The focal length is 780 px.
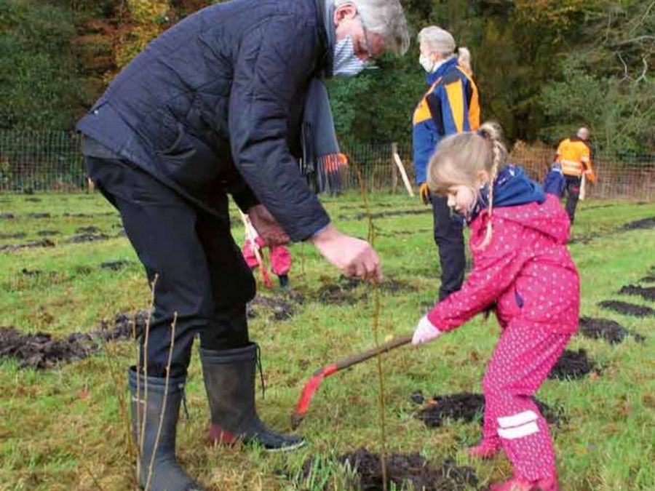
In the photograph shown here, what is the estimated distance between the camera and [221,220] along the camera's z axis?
334 cm

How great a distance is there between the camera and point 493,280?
115 inches

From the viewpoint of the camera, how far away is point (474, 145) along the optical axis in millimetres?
3014

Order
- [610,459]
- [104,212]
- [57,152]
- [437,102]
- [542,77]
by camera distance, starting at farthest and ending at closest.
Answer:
[542,77] → [57,152] → [104,212] → [437,102] → [610,459]

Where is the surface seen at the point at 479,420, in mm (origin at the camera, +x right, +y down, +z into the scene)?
(741, 849, 3812)

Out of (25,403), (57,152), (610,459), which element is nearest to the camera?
(610,459)

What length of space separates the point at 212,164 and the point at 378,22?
2.61 feet

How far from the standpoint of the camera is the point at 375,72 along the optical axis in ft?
100

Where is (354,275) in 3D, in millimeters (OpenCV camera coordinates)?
(98, 107, 2820)

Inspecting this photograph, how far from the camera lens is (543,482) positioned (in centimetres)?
286

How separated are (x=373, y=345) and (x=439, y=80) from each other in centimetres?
210

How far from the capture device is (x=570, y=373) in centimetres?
464

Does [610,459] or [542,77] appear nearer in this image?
[610,459]

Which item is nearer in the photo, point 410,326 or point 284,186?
point 284,186

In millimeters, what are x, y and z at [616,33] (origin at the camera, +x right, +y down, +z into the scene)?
(10175, -7493, 27656)

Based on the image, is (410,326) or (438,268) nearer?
(410,326)

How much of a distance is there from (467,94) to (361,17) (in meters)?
3.38

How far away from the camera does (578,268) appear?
9.87 metres

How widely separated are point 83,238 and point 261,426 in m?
8.87

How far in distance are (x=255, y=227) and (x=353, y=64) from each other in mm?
1051

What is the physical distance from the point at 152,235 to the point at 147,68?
0.63 meters

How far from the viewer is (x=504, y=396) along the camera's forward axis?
2930 mm

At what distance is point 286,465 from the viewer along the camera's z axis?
10.6ft
